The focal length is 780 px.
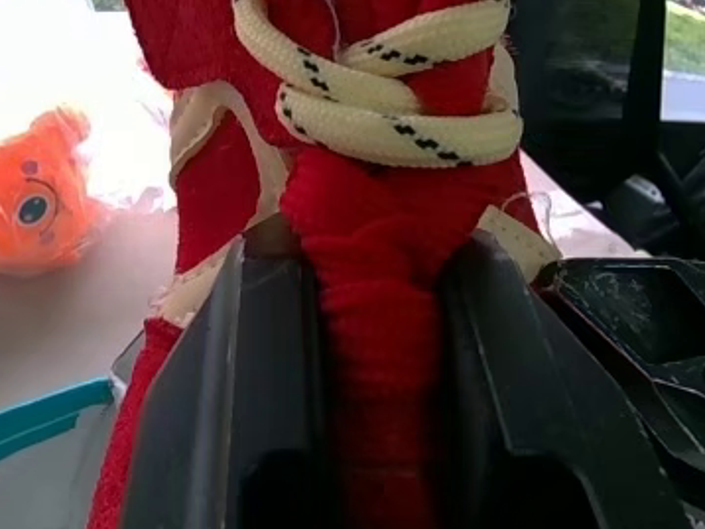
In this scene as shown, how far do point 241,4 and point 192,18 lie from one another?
1.9 centimetres

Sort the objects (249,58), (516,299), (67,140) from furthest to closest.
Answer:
(67,140)
(249,58)
(516,299)

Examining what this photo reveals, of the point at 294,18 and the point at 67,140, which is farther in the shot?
the point at 67,140

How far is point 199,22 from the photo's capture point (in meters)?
0.103

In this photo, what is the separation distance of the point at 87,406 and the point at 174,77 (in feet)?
0.574

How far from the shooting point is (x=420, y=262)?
7.7cm

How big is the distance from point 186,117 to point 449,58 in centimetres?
5.2

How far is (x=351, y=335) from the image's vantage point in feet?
0.236

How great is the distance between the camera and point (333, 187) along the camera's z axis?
79 mm

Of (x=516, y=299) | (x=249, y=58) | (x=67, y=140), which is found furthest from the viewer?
(x=67, y=140)

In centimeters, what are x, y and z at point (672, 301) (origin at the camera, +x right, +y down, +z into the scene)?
(4.2, 0.5, 10.5)

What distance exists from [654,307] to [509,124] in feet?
0.120

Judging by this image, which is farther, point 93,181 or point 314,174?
point 93,181

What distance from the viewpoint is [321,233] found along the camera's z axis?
0.254ft

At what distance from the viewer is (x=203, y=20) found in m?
0.102

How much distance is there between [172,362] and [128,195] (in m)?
0.363

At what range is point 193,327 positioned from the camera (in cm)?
6.9

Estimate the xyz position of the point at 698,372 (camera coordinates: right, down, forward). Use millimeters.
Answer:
(40, 12, 95)

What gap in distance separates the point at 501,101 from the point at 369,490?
0.147ft

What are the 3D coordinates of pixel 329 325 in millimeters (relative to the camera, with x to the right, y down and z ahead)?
(-2, 6, 73)

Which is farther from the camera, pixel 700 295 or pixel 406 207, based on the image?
pixel 700 295

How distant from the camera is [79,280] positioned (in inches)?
15.21

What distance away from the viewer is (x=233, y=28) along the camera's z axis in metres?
0.097
